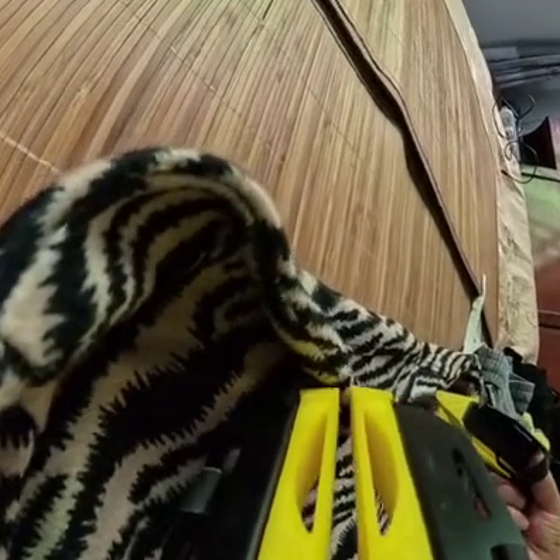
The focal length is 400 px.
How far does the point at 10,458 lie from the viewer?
87mm

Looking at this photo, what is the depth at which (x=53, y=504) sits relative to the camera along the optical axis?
100mm

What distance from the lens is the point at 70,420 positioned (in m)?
0.114

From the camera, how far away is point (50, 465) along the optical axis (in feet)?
0.340

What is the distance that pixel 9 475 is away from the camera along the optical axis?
87 millimetres

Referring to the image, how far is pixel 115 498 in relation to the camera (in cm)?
12.2

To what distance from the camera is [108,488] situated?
0.120 metres

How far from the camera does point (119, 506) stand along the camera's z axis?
122mm

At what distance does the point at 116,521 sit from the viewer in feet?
0.391
